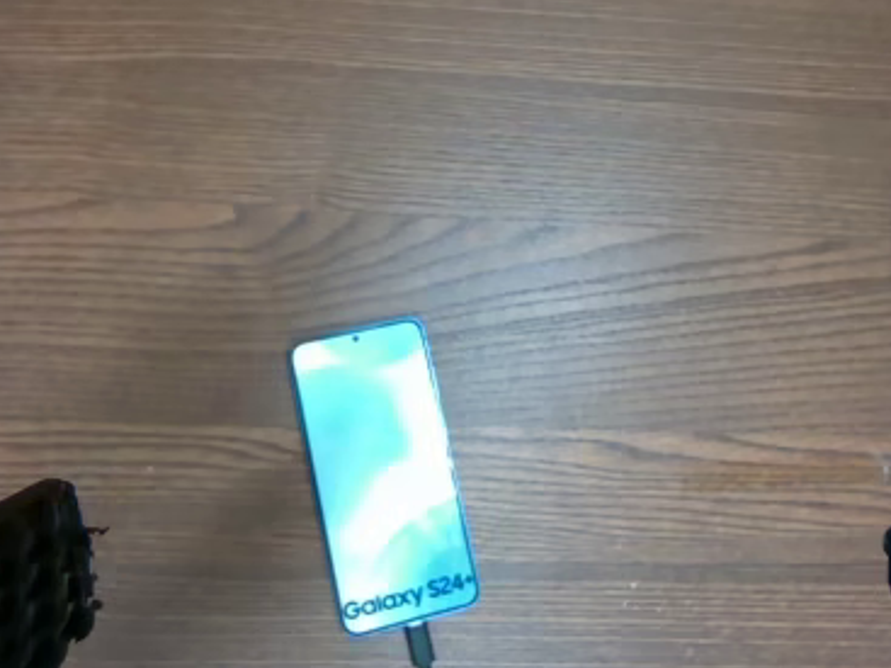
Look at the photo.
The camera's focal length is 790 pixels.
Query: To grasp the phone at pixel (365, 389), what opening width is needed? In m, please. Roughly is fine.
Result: About 0.07m.
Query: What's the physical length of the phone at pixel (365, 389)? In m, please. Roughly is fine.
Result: About 0.16m.
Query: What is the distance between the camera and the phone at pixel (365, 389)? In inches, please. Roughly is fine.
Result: About 17in.
